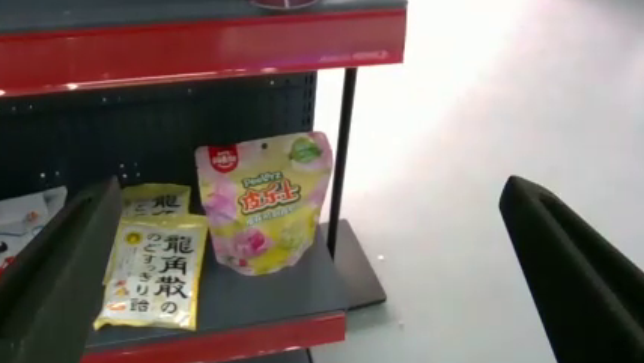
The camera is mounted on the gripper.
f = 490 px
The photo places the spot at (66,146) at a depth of 73.8 cm.
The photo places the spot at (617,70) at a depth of 240.9 cm.
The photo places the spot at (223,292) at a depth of 68.0 cm.
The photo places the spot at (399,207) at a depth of 160.9 cm.
